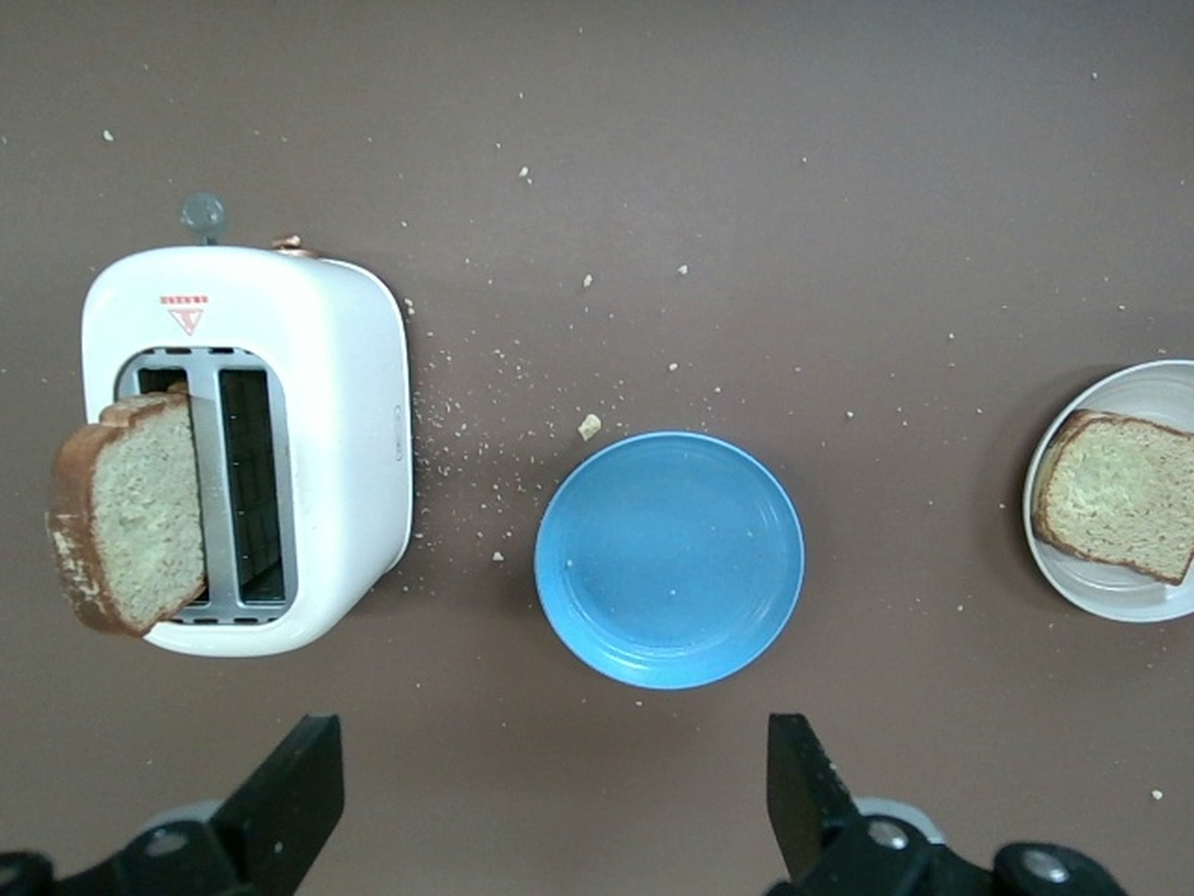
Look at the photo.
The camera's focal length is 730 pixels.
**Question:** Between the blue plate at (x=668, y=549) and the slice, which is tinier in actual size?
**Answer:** The slice

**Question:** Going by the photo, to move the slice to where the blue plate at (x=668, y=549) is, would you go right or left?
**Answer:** Right

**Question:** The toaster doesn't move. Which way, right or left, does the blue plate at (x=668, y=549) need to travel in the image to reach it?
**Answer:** Left

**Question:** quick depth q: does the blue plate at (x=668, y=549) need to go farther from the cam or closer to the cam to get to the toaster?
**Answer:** Closer

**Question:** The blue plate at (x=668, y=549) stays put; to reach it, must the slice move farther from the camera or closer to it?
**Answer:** Farther

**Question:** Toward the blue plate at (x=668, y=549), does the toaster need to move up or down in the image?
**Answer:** Down

